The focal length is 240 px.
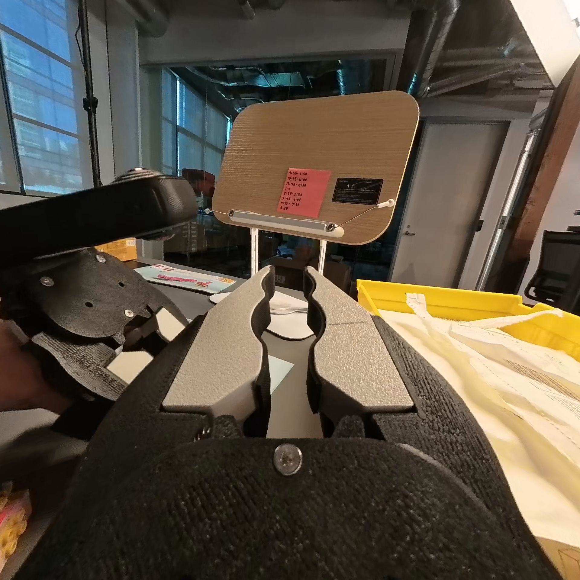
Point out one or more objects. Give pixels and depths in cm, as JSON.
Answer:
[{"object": "wooden book stand", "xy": [314, 157], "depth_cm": 40.6}]

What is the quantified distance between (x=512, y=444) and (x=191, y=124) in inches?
214.79

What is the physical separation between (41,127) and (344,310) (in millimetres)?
3890

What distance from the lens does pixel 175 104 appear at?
388.6cm

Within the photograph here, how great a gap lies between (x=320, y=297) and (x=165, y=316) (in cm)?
13.7

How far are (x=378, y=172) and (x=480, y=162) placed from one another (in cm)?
407.5

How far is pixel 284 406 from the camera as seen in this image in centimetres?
23.0

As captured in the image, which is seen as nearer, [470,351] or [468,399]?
[468,399]

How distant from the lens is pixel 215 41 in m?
2.590

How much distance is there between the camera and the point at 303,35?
2.338 metres

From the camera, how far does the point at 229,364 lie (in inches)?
2.96

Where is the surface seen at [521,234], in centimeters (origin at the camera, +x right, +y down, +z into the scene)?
(205.8, -49.1, 216.6)

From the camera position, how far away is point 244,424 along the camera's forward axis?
0.200 meters

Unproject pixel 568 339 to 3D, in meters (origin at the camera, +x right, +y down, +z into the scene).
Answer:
(0.283, 0.050, 0.247)

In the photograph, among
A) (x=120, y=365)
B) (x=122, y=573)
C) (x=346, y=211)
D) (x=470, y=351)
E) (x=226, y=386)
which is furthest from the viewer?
(x=346, y=211)

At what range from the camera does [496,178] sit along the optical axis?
125.55 inches

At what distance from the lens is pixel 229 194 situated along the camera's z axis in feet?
1.544

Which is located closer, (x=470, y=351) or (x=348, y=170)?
(x=470, y=351)
